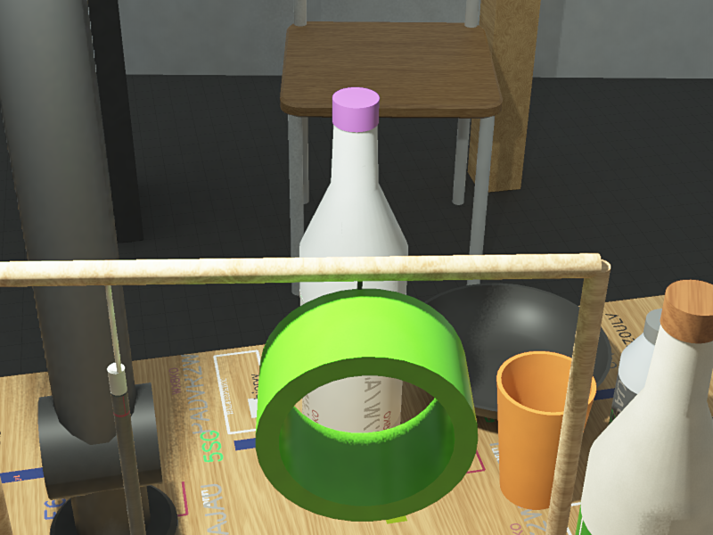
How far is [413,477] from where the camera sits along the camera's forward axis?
526 millimetres

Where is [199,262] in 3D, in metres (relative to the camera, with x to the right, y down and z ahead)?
(-0.068, -0.002, 0.500)

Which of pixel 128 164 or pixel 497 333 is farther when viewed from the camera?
pixel 128 164

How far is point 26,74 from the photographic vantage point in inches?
22.71

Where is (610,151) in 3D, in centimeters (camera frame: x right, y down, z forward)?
(67.1, -30.8, 306.8)

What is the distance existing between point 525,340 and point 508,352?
0.069ft

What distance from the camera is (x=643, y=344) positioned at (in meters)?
0.846

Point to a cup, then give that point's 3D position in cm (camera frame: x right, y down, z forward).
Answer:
[529,427], at (12.0, 11.1, 80.5)

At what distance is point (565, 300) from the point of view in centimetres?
100.8

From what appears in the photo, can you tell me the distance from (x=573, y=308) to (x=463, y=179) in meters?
1.810

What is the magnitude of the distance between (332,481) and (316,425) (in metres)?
0.035

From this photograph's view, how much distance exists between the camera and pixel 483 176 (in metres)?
2.349

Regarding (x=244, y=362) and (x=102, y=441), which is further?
(x=244, y=362)

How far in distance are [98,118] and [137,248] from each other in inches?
81.58

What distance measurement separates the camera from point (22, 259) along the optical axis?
8.569 feet

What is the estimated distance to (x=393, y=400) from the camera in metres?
0.859

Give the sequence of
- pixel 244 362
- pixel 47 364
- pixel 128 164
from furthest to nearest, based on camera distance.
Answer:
pixel 128 164, pixel 244 362, pixel 47 364

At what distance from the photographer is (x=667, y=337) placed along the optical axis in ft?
1.880
